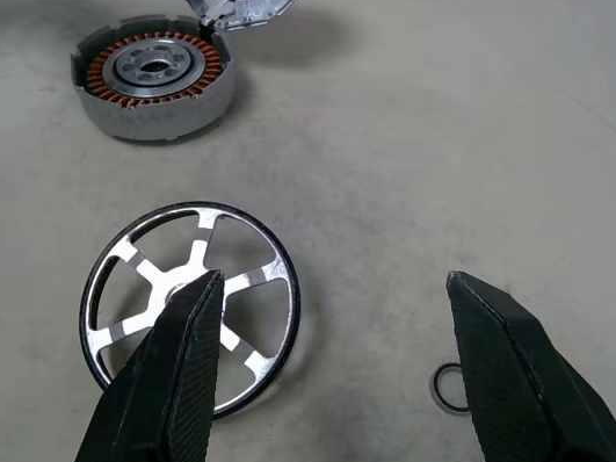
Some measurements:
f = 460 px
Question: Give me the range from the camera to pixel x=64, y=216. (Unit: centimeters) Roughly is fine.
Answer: 21

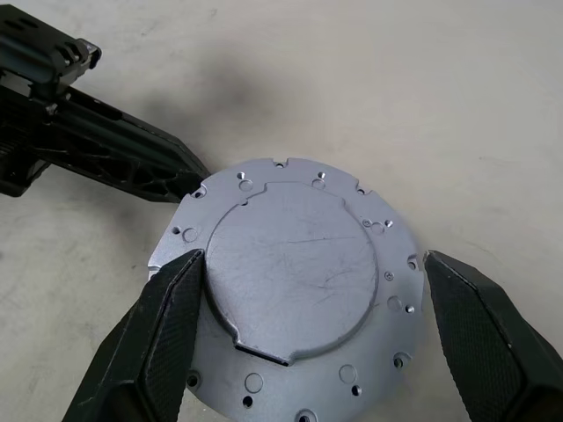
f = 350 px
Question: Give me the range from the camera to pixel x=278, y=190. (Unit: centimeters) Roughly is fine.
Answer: 12

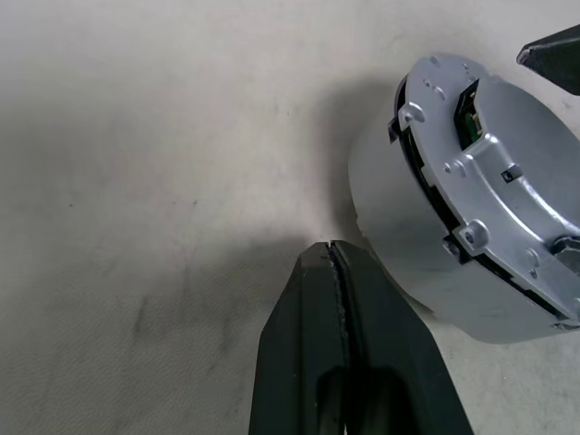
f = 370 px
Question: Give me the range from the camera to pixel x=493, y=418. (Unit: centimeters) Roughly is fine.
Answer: 11

